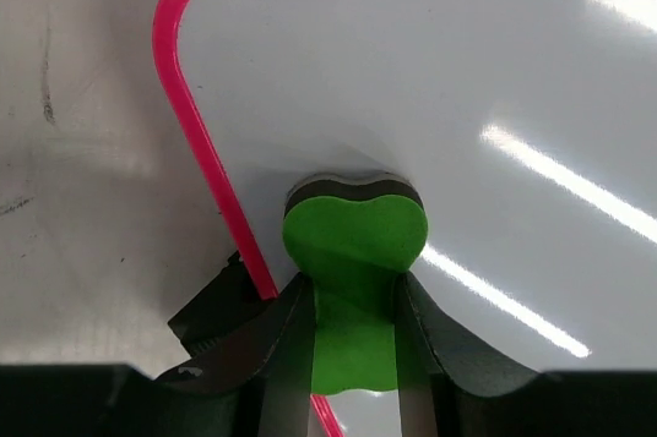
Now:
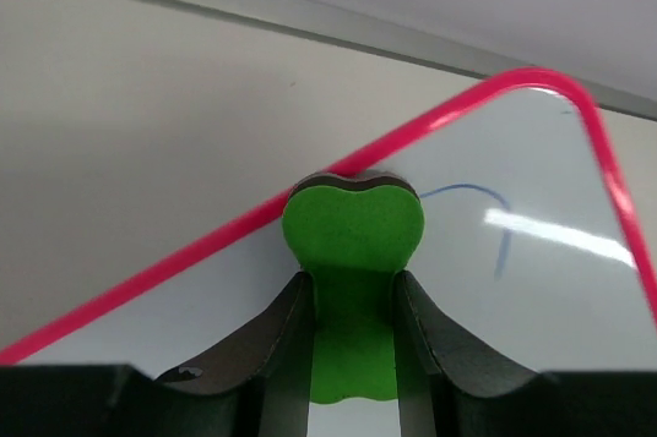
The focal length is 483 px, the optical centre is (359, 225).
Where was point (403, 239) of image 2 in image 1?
moved
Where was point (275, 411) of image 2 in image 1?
on the gripper
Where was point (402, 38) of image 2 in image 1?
out of view
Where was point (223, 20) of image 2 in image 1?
out of view
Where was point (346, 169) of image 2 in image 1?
moved
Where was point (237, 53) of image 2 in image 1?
out of view
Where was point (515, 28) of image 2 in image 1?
out of view
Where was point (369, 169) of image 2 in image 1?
moved
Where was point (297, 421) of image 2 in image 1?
on the gripper
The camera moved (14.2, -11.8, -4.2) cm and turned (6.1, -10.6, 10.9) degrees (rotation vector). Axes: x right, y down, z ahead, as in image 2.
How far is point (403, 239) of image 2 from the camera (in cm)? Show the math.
Match in image 1: it moved, so can't triangulate
Depth ≈ 13.1 cm
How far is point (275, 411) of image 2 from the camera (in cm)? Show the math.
Match in image 1: it moves with the camera, so can't triangulate
Depth ≈ 7.3 cm
